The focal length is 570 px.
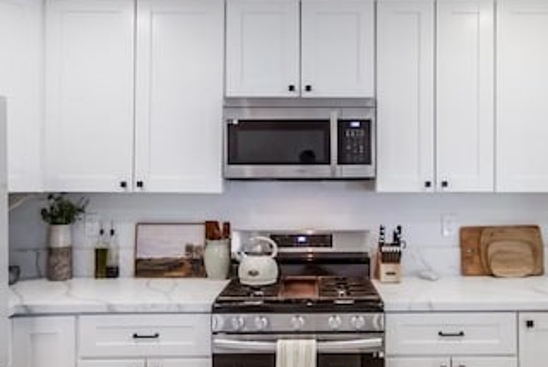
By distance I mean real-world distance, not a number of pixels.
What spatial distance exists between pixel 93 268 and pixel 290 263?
42.8 inches

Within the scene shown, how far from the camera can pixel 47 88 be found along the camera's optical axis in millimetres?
2923

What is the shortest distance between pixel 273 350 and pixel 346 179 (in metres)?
0.90

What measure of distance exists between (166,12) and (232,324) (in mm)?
1566

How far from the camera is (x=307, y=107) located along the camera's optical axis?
2.83 metres

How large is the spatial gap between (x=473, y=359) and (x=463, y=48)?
1500 mm

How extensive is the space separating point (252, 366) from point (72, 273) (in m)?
1.25

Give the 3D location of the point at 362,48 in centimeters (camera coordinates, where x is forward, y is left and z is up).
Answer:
(282, -45, 68)

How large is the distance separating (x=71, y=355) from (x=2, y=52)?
146 cm

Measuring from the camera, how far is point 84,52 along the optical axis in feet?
9.58

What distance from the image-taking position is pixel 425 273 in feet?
10.0

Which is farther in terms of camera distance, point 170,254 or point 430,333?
point 170,254

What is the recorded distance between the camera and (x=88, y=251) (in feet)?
10.6

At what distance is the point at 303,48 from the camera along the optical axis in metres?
2.84

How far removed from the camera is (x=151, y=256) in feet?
10.5

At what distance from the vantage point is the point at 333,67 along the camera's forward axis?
9.31 ft

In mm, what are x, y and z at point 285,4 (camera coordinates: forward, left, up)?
(2827, -60, 908)

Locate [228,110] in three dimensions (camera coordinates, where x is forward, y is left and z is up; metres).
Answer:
(2.84, 0.22, 0.37)

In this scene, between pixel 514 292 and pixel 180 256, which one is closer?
pixel 514 292

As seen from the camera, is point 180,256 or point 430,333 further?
point 180,256

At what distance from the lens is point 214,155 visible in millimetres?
2903
